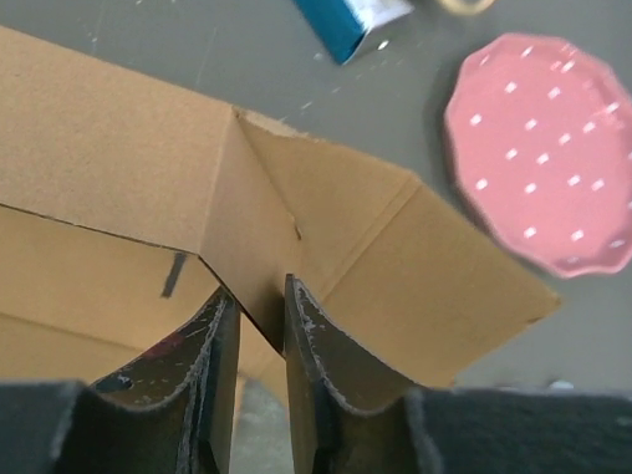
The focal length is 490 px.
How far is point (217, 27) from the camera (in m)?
0.340
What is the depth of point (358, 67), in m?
0.364
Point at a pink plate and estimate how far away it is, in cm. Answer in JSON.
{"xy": [557, 171], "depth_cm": 38.0}
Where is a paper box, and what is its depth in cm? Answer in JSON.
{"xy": [71, 198], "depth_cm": 11.7}
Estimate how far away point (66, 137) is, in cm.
12.3
